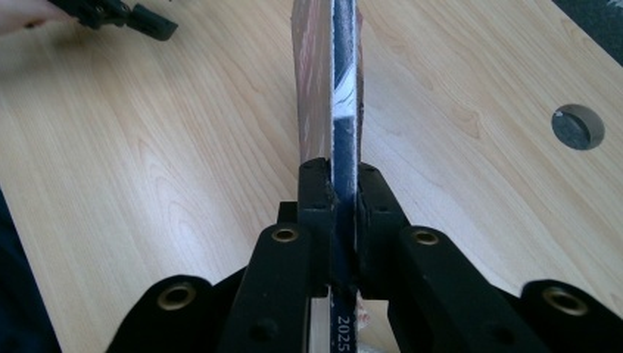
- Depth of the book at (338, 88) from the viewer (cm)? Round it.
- 9 cm
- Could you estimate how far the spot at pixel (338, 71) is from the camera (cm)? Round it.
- 9 cm
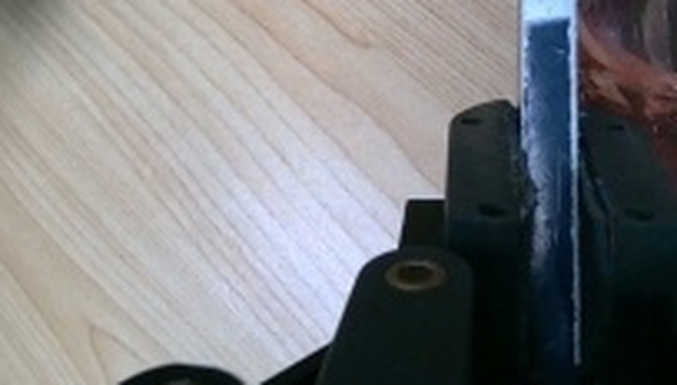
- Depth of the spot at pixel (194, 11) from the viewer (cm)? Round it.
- 25 cm
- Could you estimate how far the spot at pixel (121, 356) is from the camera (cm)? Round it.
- 25 cm
